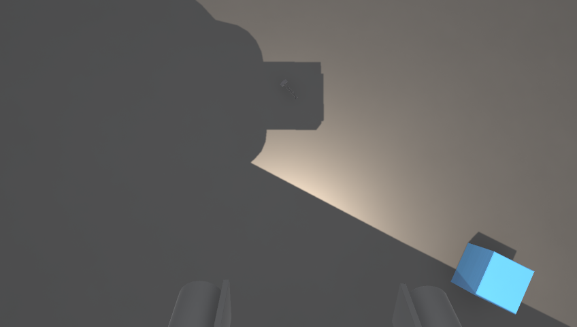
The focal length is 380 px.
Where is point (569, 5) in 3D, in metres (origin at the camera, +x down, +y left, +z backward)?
(-0.159, -0.284, -0.384)

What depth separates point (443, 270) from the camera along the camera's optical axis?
366 mm

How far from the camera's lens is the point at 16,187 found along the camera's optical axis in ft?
1.08

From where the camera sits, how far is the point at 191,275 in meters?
0.34

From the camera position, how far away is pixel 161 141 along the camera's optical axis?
13.50 inches

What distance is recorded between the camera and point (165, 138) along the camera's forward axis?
13.51 inches

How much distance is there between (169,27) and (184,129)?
9.3 cm

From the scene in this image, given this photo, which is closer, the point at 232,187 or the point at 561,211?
the point at 232,187

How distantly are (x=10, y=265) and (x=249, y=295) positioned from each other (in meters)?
0.21

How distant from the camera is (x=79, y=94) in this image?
1.106 ft

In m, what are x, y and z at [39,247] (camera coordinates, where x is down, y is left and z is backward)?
(0.073, 0.217, -0.331)

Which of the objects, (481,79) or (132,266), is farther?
(481,79)

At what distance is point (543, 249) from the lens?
0.38 m

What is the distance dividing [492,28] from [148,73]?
13.12 inches

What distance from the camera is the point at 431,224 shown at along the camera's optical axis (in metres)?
0.36

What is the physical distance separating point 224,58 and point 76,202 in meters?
0.18

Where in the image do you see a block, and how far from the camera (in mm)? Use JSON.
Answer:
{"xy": [492, 277], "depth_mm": 327}
